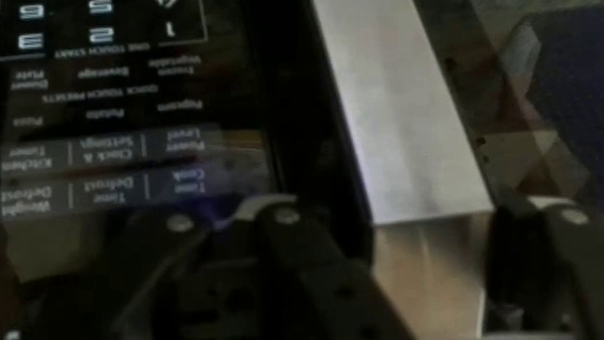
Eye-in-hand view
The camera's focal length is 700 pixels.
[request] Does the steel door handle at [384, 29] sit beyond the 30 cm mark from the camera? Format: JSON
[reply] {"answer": false}
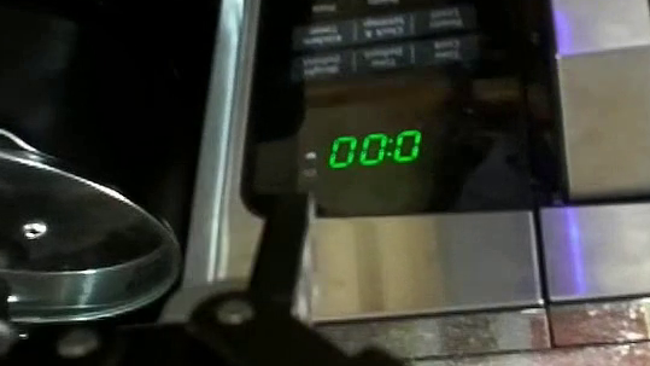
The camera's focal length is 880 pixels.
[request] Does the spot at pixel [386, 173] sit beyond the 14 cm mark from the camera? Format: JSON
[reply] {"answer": true}
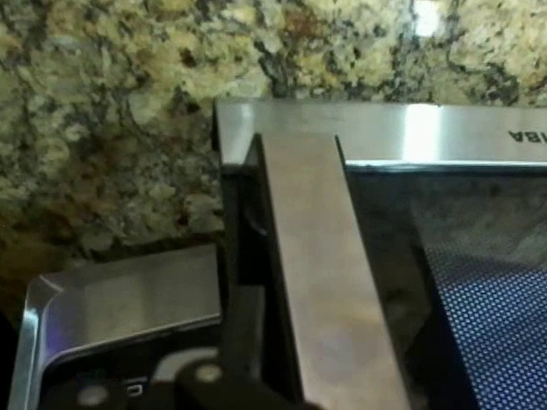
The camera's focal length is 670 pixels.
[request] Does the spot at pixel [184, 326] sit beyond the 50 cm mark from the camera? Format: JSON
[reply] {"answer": false}
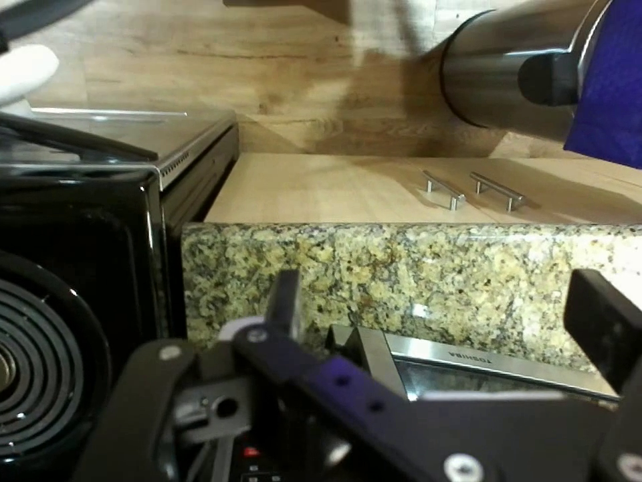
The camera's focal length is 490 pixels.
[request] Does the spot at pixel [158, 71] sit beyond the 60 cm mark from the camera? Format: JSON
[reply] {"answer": true}
